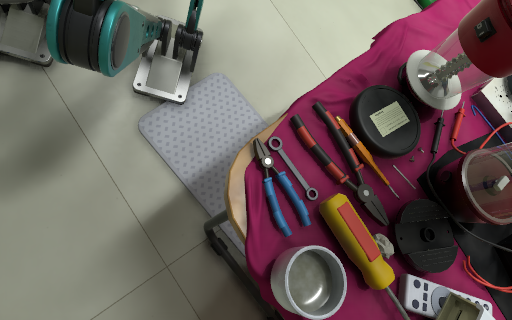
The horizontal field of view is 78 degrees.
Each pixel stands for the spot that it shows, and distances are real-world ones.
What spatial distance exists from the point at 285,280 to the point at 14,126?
0.61 m

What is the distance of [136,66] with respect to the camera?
2.341 feet

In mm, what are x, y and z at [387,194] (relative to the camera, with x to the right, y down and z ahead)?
(156, 41, 373)

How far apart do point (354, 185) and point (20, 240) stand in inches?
22.46

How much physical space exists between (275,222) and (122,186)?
421 millimetres

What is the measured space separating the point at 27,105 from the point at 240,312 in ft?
1.92

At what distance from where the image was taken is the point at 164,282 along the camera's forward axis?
602mm

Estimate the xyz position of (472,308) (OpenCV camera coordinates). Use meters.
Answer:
(0.215, 0.148, 0.314)

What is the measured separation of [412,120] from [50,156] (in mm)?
629

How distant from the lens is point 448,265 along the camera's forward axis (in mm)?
347

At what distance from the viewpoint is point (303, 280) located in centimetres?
29.7

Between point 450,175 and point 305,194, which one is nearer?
point 305,194

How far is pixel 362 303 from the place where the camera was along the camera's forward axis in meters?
0.32

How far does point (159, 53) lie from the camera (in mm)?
686

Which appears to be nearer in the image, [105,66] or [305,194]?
[105,66]

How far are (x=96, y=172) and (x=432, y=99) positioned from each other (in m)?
0.59

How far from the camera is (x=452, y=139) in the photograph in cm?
42.6

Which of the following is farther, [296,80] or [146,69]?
[296,80]

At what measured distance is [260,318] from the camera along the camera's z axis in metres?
0.64

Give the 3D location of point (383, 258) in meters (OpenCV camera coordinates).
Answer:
(0.140, 0.108, 0.346)

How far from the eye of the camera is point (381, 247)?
332 millimetres

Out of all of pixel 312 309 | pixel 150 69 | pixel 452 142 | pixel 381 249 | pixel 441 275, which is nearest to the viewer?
pixel 312 309

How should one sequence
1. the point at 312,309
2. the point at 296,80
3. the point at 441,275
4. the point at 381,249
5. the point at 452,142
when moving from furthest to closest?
the point at 296,80, the point at 452,142, the point at 441,275, the point at 381,249, the point at 312,309
